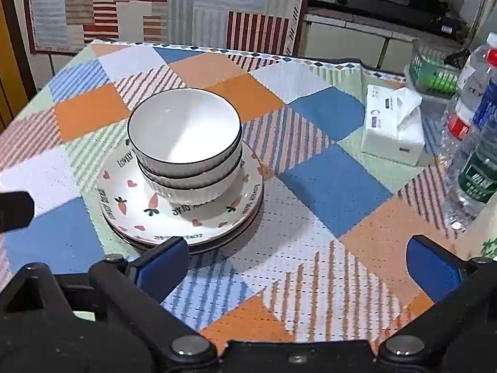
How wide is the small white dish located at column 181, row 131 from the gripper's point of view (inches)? 4.6in.
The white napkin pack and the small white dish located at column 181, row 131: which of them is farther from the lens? The white napkin pack.
